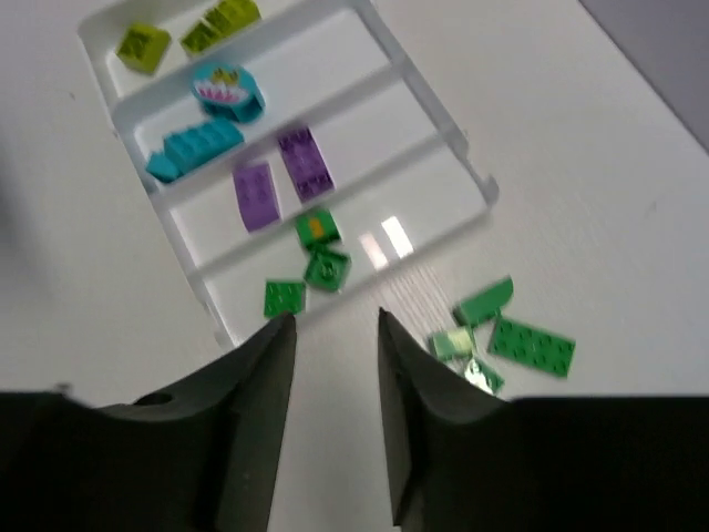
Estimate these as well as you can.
Which of the small green studded plastic brick @ (x=535, y=348) or the teal-blue lego @ (x=161, y=166) leaves more empty space between itself and the bottom of the image? the teal-blue lego
If a sideways scanning beam hits the small green studded plastic brick @ (x=535, y=348) after the teal-blue lego @ (x=161, y=166), is it travelling toward the left or right? right
Would a left-to-right scan of this photo reach the small green studded plastic brick @ (x=535, y=348) before the teal-blue lego @ (x=161, y=166)? no
